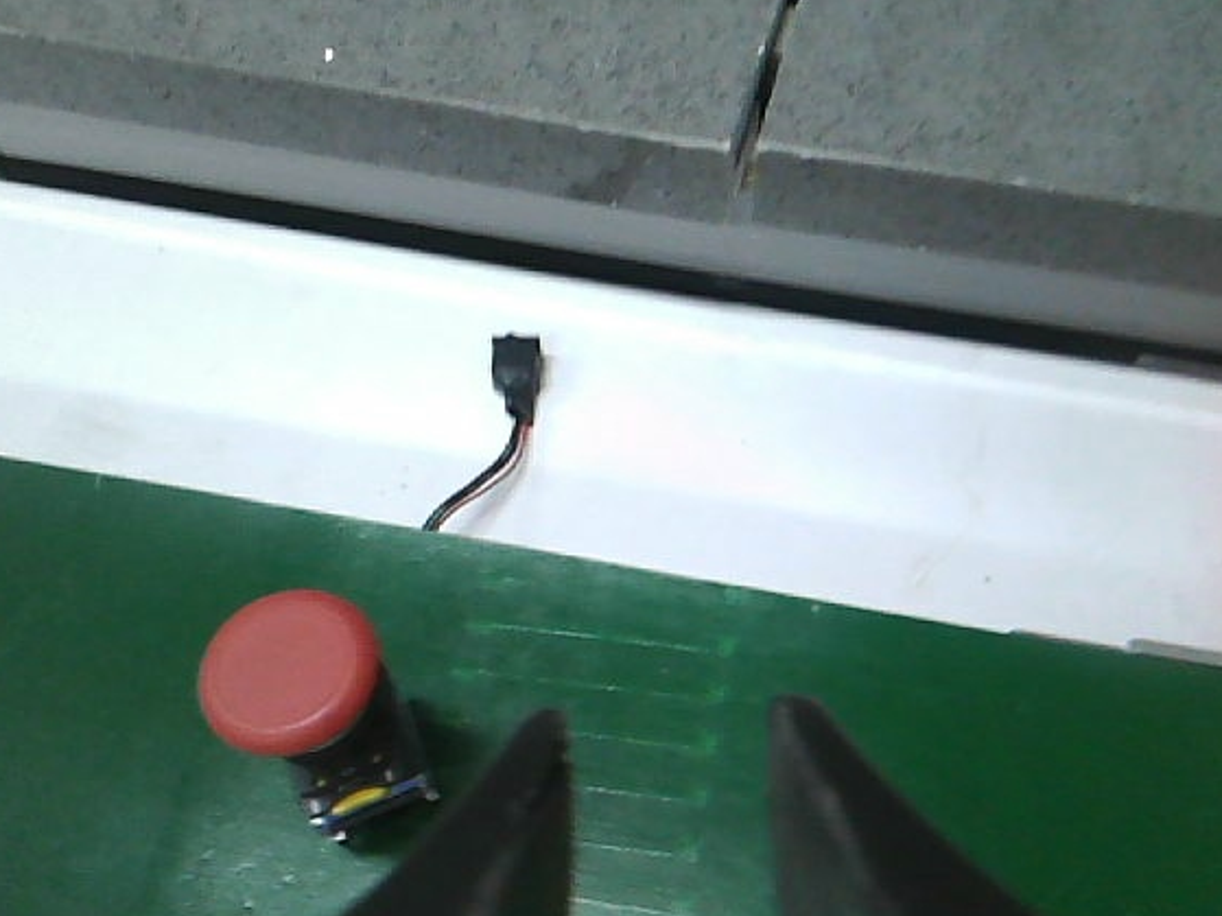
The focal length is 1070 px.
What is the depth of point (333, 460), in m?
0.428
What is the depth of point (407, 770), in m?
0.274
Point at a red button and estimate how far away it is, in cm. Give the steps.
Position in the image: (289, 670)
Edge pixels: (200, 673), (379, 673)
Size in the image = 379 - 200 = 179 px
Actual size ≈ 3.8 cm
Depth = focal length · actual size / size in the image = 1070 · 3.8 / 179 = 22.7 cm
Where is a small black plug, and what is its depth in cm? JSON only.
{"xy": [519, 363], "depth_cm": 43.8}
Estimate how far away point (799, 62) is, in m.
0.418
